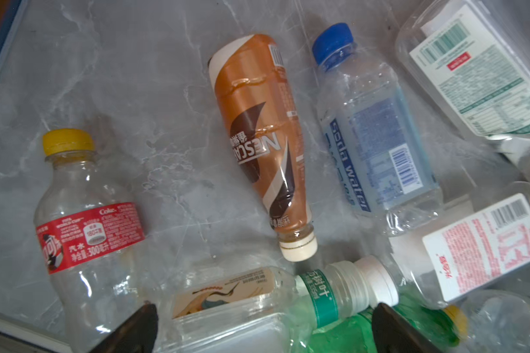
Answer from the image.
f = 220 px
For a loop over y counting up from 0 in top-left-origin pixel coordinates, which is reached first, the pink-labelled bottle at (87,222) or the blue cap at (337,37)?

the blue cap

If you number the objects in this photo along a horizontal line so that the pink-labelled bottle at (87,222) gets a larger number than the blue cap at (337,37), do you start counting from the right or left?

right

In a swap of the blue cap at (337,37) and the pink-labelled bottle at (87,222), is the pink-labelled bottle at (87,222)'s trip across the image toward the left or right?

right

